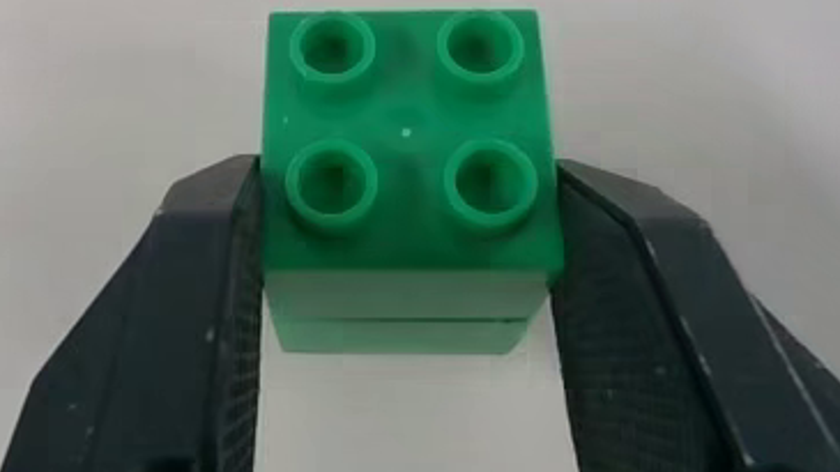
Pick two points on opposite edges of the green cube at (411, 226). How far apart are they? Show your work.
True size ≈ 4.1 cm
Endpoints: (411, 10), (411, 353)
Apparent size = 353 − 10 = 343 px
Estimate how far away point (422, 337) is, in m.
0.11
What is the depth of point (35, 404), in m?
0.06
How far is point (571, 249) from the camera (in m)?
0.09
